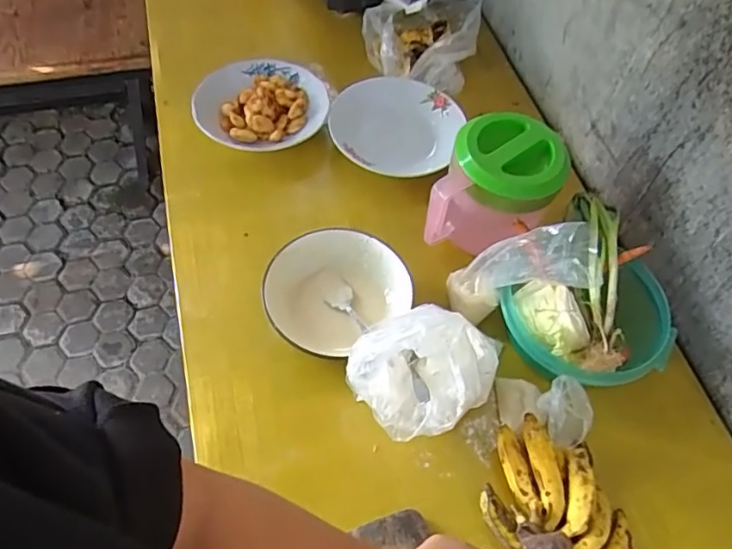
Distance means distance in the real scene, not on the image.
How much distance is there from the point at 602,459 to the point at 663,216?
32.3cm

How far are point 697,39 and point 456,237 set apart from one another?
0.351 metres

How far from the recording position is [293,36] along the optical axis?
1.191 meters

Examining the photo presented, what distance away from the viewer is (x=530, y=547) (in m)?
0.536

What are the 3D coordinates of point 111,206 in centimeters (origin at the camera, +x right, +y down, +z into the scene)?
(-76.6, -20.3, 175.3)

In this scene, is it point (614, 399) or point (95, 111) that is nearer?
point (614, 399)

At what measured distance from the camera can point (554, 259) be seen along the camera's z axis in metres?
0.610

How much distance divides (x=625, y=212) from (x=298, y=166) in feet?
1.537

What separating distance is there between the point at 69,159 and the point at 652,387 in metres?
1.792

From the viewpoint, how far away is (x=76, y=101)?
1628 millimetres

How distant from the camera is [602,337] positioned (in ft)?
2.144

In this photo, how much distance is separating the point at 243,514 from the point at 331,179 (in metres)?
0.558

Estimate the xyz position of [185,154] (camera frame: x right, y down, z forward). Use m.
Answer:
(-0.255, -0.170, 0.825)

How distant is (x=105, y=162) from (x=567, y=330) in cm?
165.5

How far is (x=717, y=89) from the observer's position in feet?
2.060

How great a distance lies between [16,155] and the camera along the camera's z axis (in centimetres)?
186.5

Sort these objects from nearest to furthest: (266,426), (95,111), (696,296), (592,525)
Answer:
1. (592,525)
2. (266,426)
3. (696,296)
4. (95,111)

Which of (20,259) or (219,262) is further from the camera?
(20,259)

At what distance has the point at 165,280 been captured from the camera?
62.67 inches

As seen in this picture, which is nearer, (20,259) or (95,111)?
(20,259)

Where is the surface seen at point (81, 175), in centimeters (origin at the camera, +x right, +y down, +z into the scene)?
(-88.8, -30.8, 181.8)

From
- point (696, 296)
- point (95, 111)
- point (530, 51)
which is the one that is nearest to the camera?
point (696, 296)

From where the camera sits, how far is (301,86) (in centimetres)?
90.0
